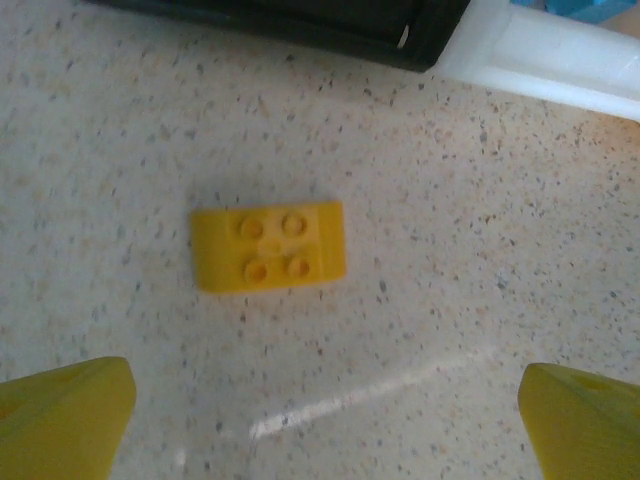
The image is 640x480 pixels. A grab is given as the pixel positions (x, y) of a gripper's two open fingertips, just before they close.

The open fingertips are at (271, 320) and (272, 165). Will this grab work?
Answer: Yes

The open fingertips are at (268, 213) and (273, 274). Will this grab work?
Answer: No

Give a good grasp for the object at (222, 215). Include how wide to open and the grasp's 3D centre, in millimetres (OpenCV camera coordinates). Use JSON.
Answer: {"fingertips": [[266, 179], [275, 307]], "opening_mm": 53, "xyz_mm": [-20, 2, 160]}

